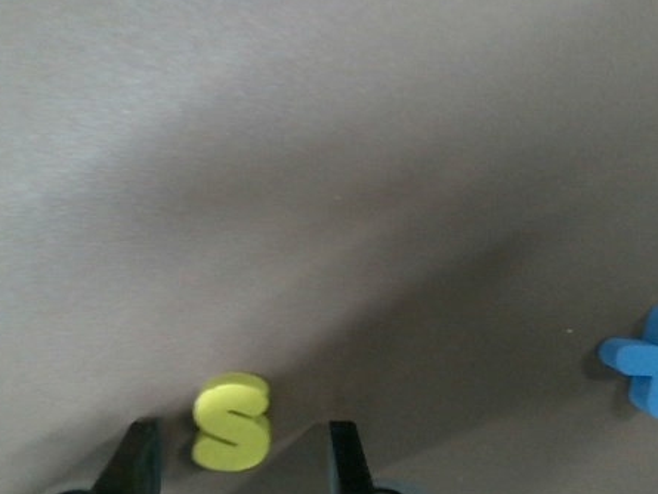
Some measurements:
- Tell me how far into the scene the point at 204,148 sits, measured from the camera.
- 14.4cm from the camera.
- Tell me how far into the scene the point at 547,218 sits, measured from the camera.
- 15.9cm from the camera.
- Tell me how far into the scene the point at 621,139 sits, measured from the camera.
- 15.8cm from the camera.
- Tell me how far into the scene the point at 163,379 sits, measured from the camera.
- 15.2cm from the camera.
- Tell me how far into the scene the point at 513,293 sits, measured from the camera.
- 16.1cm from the camera.
- Tell me how far into the scene the point at 488,232 sits, measured from the camera.
- 15.8cm from the camera.
